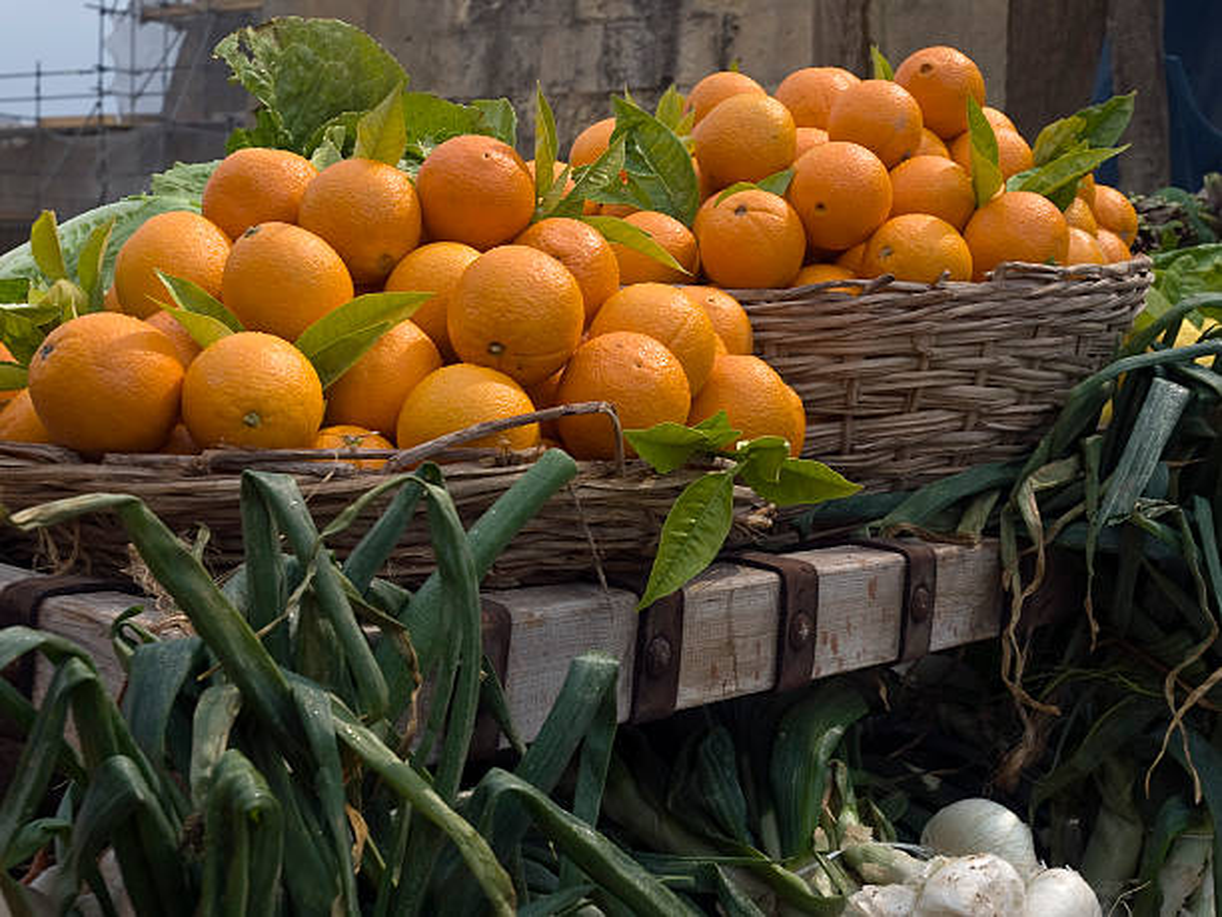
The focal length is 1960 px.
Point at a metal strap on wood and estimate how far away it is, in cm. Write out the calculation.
Location: (791, 614)
Edges: (777, 554), (803, 684)
Span in pixels = √((803 − 777)² + (684 − 554)²) = 133 px
Physical span ≈ 7.6 cm
Distance = focal length × physical span ÷ span in pixels = 1960 × 7.6 ÷ 133 = 112.0 cm
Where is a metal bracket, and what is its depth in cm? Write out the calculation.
Location: (500, 664)
Edges: (486, 756), (496, 600)
Span in pixels = √((496 − 486)² + (756 − 600)²) = 156 px
Physical span ≈ 7.8 cm
Distance = focal length × physical span ÷ span in pixels = 1960 × 7.8 ÷ 156 = 98.0 cm
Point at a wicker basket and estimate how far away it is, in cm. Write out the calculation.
Location: (939, 362)
Edges: (799, 390), (1131, 322)
Span in pixels = √((1131 − 799)² + (390 − 322)²) = 339 px
Physical span ≈ 22.3 cm
Distance = focal length × physical span ÷ span in pixels = 1960 × 22.3 ÷ 339 = 128.9 cm
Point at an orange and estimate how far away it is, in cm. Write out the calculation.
Location: (106, 384)
Edges: (30, 368), (176, 398)
Span in pixels = √((176 − 30)² + (398 − 368)²) = 149 px
Physical span ≈ 7.8 cm
Distance = focal length × physical span ÷ span in pixels = 1960 × 7.8 ÷ 149 = 102.6 cm
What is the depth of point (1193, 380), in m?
1.28
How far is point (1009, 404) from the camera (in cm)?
132.6
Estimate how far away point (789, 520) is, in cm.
126.0
